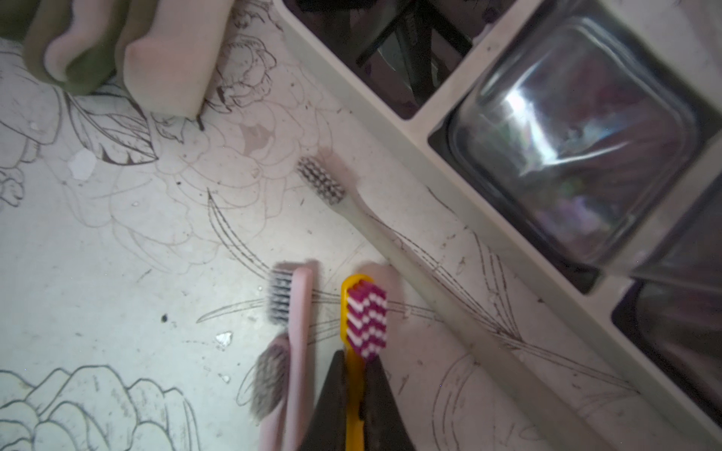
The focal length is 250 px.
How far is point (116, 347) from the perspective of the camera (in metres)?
0.100

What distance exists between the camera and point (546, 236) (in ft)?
0.265

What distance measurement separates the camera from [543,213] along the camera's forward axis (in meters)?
0.078

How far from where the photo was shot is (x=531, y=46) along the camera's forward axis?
85 millimetres

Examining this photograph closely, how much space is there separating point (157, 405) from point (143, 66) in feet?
0.390

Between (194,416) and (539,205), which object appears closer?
(539,205)

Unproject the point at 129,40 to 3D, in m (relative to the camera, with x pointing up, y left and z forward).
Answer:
(0.061, 0.082, 0.092)

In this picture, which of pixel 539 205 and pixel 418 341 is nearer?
pixel 539 205

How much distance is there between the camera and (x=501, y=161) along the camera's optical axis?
7.7cm

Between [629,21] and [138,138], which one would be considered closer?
[629,21]

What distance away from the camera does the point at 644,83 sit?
0.084m

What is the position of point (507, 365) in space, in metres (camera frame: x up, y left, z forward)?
(-0.049, -0.055, 0.092)

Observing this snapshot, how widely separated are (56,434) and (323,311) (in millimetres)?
114

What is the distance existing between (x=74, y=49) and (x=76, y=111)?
0.024 metres

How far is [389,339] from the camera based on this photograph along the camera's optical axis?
9.8cm

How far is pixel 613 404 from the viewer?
0.315ft

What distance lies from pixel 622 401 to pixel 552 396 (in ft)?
0.100

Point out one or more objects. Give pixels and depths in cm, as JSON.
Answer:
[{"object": "yellow toothbrush", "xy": [366, 318], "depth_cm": 8.3}, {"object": "toothbrush holder", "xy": [391, 101], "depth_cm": 8.5}]
